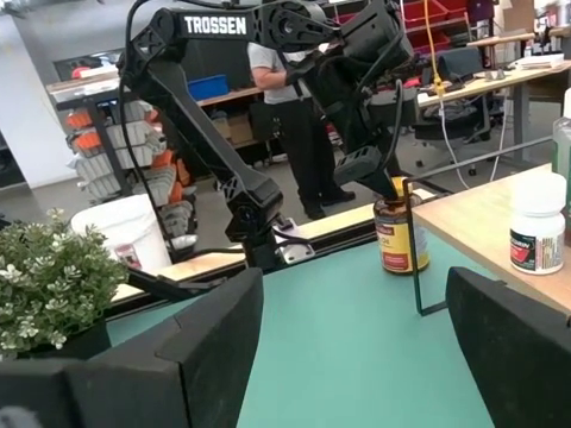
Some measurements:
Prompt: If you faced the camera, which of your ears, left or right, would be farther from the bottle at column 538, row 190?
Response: right

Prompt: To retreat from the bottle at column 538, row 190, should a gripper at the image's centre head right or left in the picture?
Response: left

